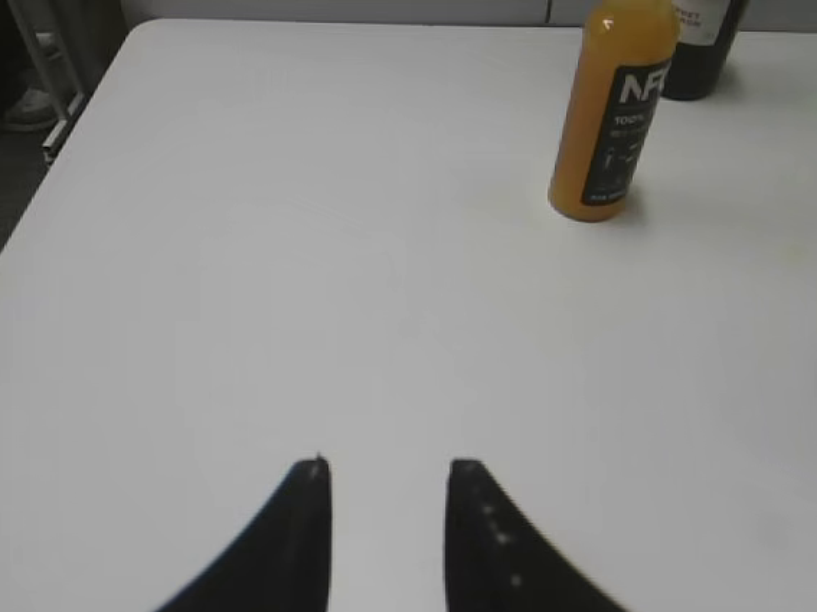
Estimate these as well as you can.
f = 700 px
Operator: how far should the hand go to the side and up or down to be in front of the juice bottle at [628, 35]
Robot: The offset is 141 millimetres right and 85 millimetres up.
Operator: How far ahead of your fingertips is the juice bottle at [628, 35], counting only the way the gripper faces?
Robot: About 341 millimetres, forward only.
